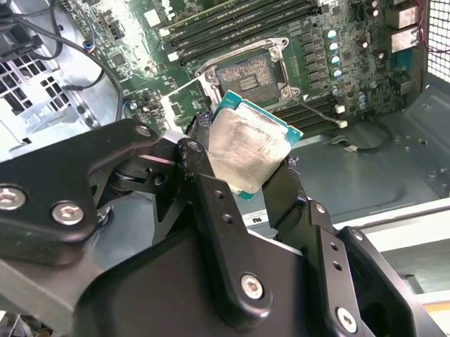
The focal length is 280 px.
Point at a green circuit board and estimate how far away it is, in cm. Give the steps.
Pixel: (155, 43)
Edges: (108, 66), (410, 66)
Size in pixels = 410 - 108 = 302 px
Real size ≈ 31.6 cm
Depth = focal length * real size / size in pixels = 280 * 31.6 / 302 = 29.3 cm
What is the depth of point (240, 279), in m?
0.062
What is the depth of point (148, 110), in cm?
31.8
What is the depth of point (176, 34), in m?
0.275
